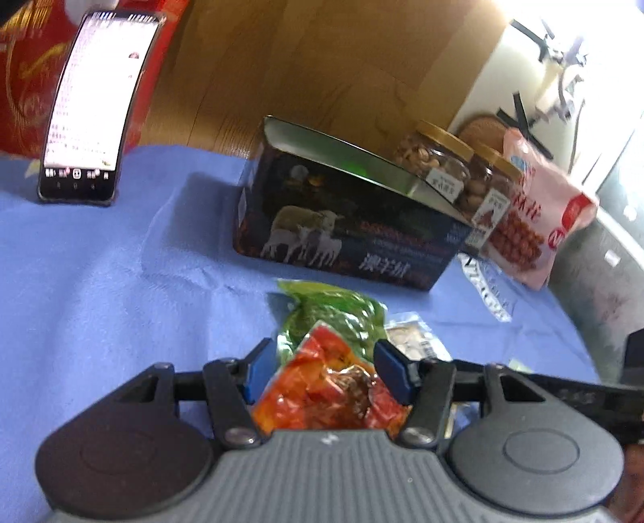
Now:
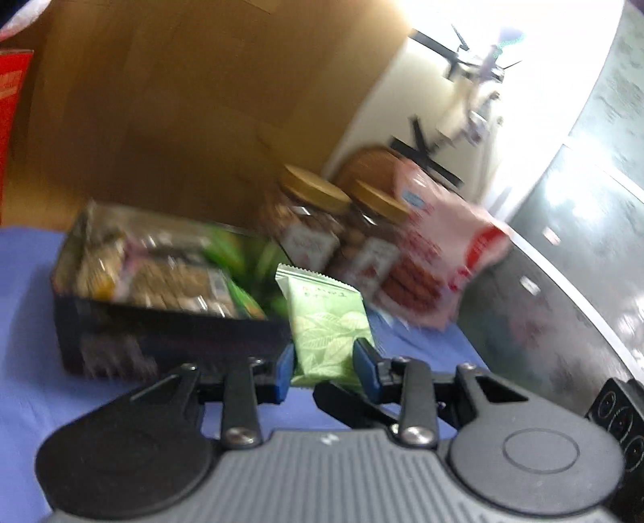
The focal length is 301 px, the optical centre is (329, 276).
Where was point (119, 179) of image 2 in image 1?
[269, 115]
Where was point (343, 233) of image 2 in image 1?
[468, 181]
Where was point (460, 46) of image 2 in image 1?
[547, 35]
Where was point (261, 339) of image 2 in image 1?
[431, 236]
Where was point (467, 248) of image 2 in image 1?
[564, 212]
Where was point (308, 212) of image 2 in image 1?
[444, 157]
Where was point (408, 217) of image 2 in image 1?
[517, 176]
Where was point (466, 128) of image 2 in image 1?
[558, 105]
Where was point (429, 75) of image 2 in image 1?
[526, 57]
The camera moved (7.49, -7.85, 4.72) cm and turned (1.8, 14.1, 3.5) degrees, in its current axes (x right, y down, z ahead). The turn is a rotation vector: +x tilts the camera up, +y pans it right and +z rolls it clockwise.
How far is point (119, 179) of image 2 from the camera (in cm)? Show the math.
Match in image 1: (269, 115)
Lens distortion: too large to triangulate
Depth ~ 27.7 cm
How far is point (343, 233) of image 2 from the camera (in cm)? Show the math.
Match in image 1: (468, 181)
Lens distortion: too large to triangulate
Depth ~ 37.8 cm
